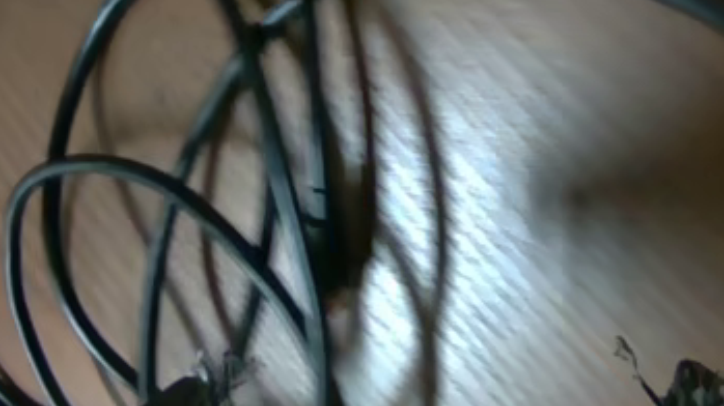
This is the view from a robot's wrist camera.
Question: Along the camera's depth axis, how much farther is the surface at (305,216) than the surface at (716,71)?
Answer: 5.0 centimeters

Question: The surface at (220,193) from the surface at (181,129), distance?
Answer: 1.9 centimeters

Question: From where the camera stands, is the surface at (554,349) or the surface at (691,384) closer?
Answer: The surface at (691,384)

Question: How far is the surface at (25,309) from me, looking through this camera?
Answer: 22.3 centimeters

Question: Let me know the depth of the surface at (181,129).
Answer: 17.2 centimeters

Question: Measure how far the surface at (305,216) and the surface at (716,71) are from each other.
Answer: 8.9 centimeters

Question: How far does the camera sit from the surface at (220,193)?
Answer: 17.0 centimeters

